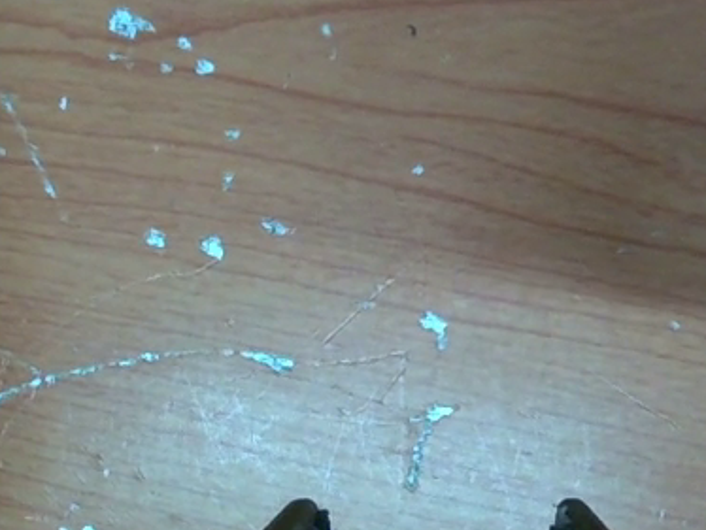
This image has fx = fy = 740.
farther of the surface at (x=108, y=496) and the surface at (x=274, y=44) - The surface at (x=108, y=496).
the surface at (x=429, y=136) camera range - 0.128 meters.
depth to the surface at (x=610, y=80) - 0.117 meters.
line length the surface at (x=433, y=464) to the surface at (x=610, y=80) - 0.078 meters.
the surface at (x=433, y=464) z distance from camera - 0.143 meters.
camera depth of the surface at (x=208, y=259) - 0.147 meters.
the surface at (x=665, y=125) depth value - 0.116 meters.
